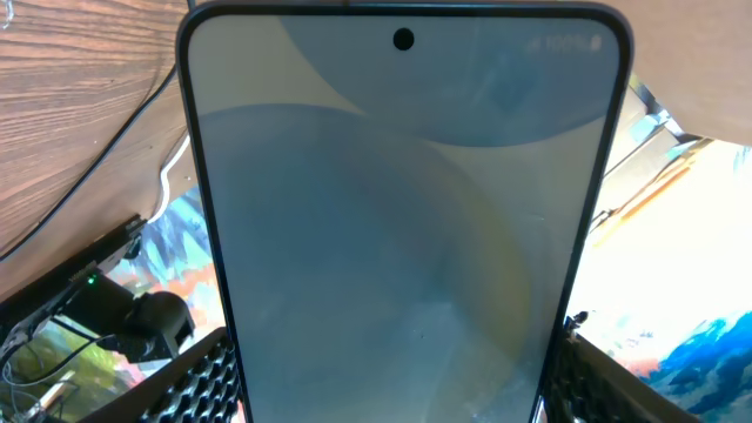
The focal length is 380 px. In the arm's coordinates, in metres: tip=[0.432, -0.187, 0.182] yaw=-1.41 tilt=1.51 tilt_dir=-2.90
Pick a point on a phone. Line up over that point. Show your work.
Phone: at (401, 123)
Going straight down, the gripper lands: left of the image
Offset right in the image ≈ 0.046 m
Offset up in the image ≈ 0.008 m
Image right, in the arm's axes = (cos(yaw), sin(yaw)) = (cos(-1.41), sin(-1.41)) = (0.160, -0.987)
Image up, in the arm's axes = (-sin(yaw), cos(yaw)) = (0.987, 0.160)
Move = offset right × image right + offset up × image up = 0.046 × (0.160, -0.987) + 0.008 × (0.987, 0.160) = (0.015, -0.044) m
Target = tip + move = (0.432, -0.187) + (0.015, -0.044) = (0.447, -0.231) m
Distance to move = √(0.015² + (-0.044)²) = 0.046 m
Lined up already (within 0.02 m)? 0.046 ≥ 0.02, so no
